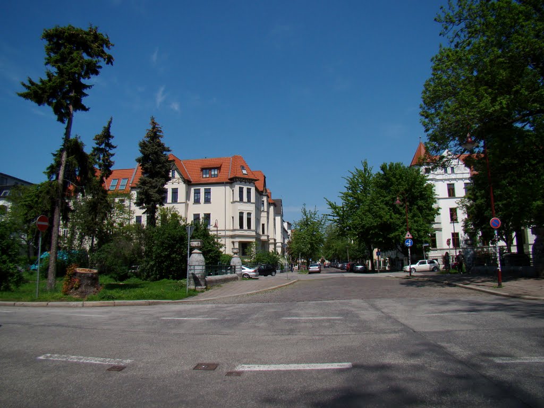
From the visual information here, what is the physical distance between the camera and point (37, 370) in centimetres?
509

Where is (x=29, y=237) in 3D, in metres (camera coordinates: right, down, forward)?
(-28.05, 3.90, 42.75)

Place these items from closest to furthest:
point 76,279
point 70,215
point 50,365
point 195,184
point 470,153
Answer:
1. point 50,365
2. point 76,279
3. point 470,153
4. point 70,215
5. point 195,184

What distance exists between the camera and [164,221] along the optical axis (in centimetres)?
3156

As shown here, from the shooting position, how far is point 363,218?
46312 millimetres

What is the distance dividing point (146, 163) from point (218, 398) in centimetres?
3389

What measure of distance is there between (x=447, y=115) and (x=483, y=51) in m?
3.19

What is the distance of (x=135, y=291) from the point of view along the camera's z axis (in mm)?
17766

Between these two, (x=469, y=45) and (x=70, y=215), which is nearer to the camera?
(x=469, y=45)

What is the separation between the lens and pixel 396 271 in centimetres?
5125

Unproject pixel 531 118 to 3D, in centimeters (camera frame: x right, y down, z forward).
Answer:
(1183, -391, 1684)

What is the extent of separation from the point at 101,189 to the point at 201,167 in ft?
108

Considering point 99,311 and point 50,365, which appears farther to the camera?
point 99,311

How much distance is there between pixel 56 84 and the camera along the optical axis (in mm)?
19781

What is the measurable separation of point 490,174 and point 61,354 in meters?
19.3

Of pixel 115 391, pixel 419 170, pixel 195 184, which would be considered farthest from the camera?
pixel 195 184

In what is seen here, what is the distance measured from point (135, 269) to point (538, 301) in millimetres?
29593

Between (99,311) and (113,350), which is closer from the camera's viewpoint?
(113,350)

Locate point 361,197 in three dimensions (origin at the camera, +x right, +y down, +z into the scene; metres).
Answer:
(12.13, -0.83, 50.06)

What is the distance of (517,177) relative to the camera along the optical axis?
18.5 meters

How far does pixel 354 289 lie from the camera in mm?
18141

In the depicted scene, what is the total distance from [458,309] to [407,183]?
1518 inches

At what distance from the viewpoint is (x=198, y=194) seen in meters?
54.0
